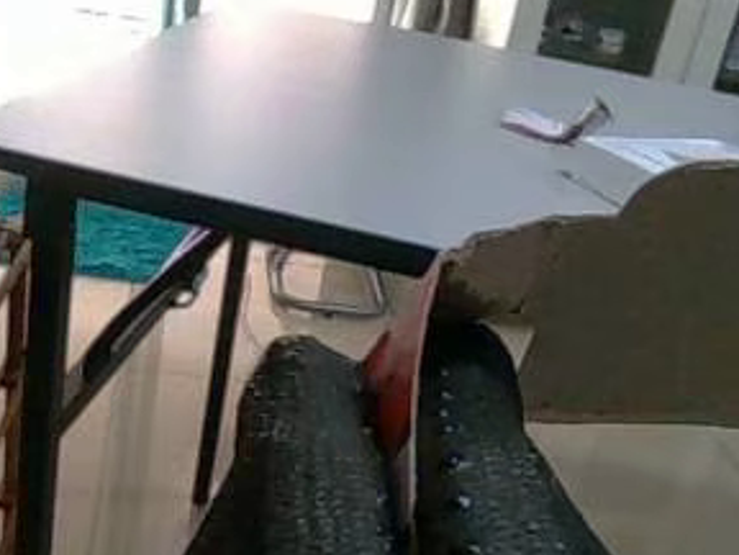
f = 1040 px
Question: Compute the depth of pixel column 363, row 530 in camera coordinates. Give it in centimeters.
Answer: Estimated at 6.6 centimeters.

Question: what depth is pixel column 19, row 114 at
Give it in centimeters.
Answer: 70.7 centimeters or so.

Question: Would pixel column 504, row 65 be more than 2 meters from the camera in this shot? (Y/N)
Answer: N

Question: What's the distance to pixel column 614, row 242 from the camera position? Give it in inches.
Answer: It's about 4.2 inches away.

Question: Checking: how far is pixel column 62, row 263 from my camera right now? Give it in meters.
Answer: Estimated at 0.714 meters.

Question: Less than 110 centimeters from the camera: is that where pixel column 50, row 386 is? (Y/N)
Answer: Y

